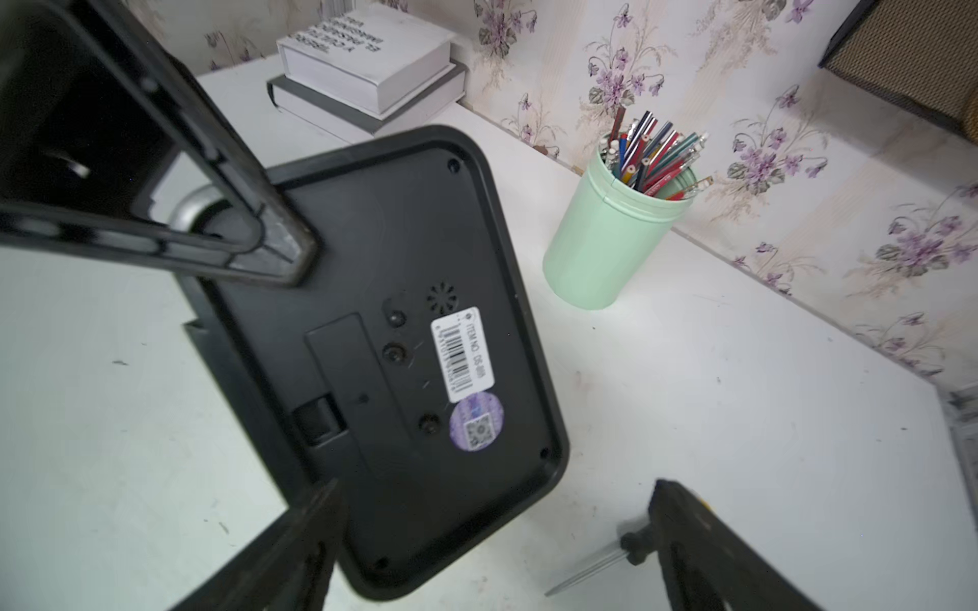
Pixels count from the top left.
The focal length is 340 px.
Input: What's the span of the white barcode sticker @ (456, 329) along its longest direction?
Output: Roughly 1.2 in.
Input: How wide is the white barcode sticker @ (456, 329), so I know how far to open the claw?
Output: Probably around 0.7 in.
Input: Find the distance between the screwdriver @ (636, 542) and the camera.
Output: The camera is 11.0 in from the screwdriver @ (636, 542).
